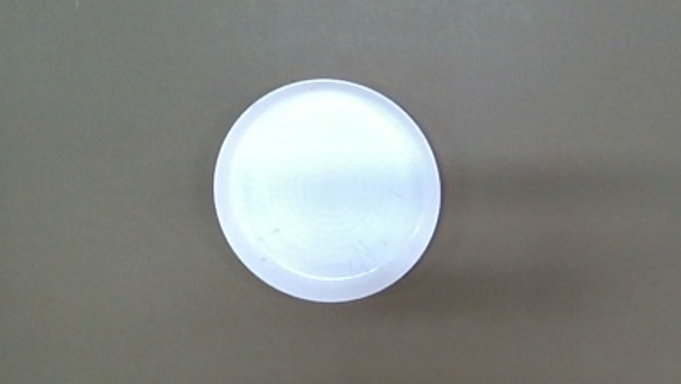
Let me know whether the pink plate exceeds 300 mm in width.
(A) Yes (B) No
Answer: B
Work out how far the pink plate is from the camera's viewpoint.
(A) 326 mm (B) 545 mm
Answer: B
